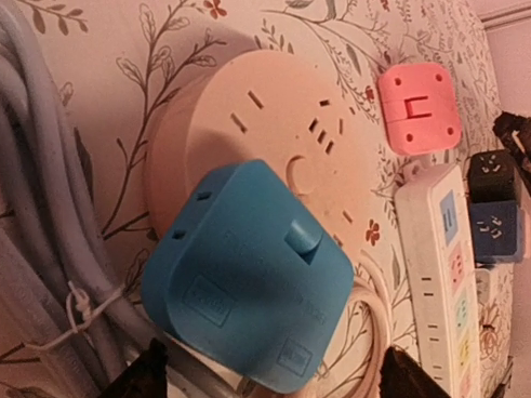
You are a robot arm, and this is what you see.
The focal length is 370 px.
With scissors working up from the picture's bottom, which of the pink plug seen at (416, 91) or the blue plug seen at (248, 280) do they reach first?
The blue plug
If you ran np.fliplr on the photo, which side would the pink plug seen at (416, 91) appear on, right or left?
Left
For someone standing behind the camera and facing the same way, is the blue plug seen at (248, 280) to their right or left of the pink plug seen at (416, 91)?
Left
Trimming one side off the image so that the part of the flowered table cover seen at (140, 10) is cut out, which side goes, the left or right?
Left
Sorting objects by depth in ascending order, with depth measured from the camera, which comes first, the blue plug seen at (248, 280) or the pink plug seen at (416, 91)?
The blue plug
